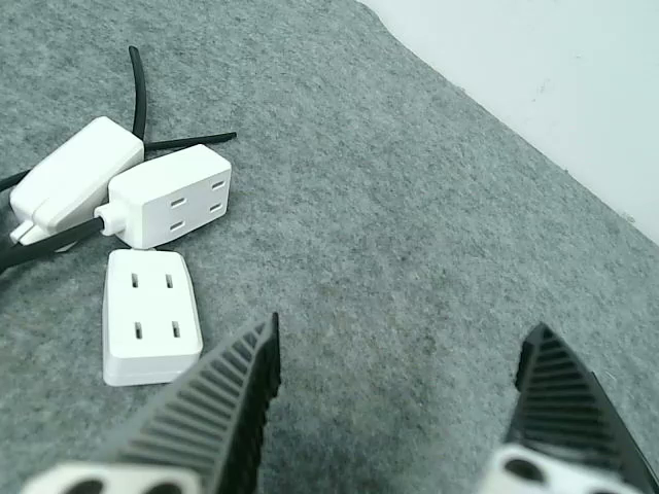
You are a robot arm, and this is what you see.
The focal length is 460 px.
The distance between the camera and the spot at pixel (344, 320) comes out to 222mm.
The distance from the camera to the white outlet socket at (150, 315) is 155mm.
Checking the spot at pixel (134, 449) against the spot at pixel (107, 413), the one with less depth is the spot at pixel (134, 449).
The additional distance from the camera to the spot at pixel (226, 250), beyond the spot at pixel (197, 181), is 28mm.
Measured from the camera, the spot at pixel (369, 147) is 303mm away.
